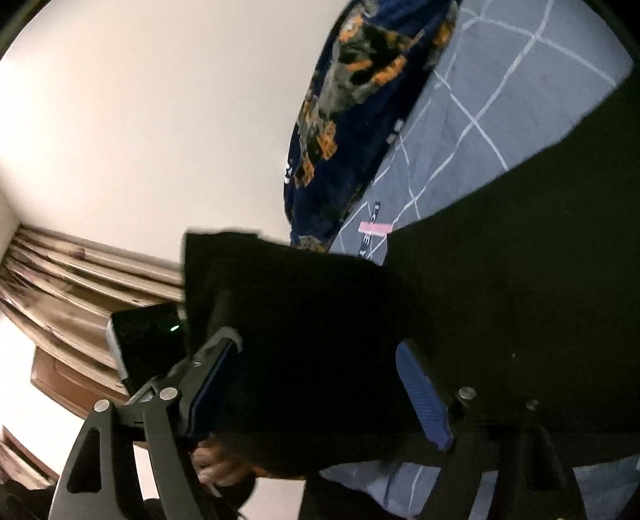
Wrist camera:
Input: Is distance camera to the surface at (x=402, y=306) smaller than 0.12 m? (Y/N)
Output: N
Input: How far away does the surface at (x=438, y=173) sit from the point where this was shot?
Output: 0.242 m
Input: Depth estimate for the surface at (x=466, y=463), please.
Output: 0.042 m
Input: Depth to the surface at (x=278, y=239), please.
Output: 0.958 m
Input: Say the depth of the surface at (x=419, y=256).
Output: 0.224 m
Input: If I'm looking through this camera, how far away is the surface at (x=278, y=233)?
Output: 0.928 m
